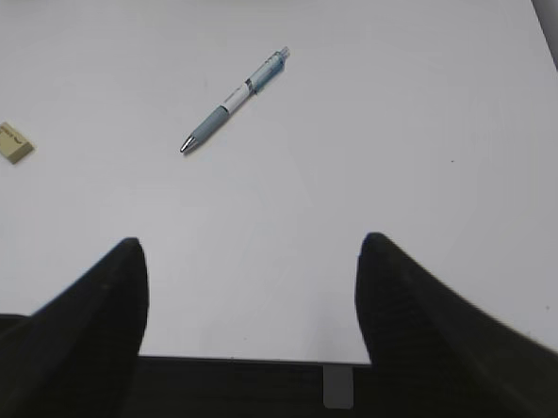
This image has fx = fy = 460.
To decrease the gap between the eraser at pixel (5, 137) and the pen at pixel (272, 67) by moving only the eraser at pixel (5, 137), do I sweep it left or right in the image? right
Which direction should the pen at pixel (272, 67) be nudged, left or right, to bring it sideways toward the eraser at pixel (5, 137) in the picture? left
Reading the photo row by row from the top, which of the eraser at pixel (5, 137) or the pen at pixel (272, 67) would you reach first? the pen
